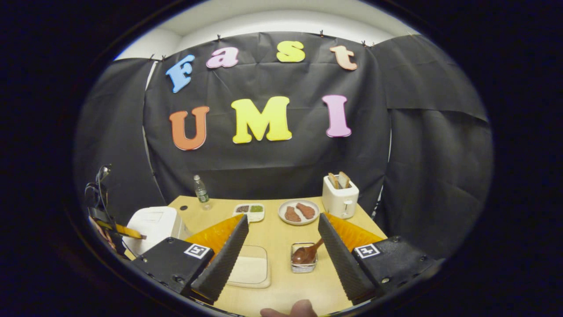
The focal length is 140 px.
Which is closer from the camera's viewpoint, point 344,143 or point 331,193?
point 331,193

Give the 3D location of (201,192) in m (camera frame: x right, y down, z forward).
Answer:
(-0.415, 0.179, 0.624)

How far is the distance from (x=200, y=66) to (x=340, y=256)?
3.923 feet

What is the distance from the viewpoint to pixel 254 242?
17.88 inches

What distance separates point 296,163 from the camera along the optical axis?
2.768ft

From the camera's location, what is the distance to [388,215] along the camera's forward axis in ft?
2.679

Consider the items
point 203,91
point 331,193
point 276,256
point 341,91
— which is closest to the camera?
point 276,256

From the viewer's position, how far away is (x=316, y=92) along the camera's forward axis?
790mm

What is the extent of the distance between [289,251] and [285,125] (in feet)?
2.407

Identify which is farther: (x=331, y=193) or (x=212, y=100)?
(x=212, y=100)

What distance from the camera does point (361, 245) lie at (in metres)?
0.071

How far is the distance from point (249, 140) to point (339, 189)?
0.584 meters

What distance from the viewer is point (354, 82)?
762 millimetres

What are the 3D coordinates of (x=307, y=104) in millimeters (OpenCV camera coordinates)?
(153, -399, 805)

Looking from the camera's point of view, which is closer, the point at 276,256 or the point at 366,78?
the point at 276,256

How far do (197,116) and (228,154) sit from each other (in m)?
0.360

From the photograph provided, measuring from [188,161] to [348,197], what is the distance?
3.077 feet

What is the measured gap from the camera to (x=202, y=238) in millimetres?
82

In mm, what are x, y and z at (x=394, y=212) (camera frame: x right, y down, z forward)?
(848, 443, 751)

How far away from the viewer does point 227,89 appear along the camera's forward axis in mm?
738

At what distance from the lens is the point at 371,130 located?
0.837 meters

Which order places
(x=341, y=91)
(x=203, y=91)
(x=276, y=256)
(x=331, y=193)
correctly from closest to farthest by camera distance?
(x=276, y=256)
(x=331, y=193)
(x=203, y=91)
(x=341, y=91)

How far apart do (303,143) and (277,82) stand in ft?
1.568
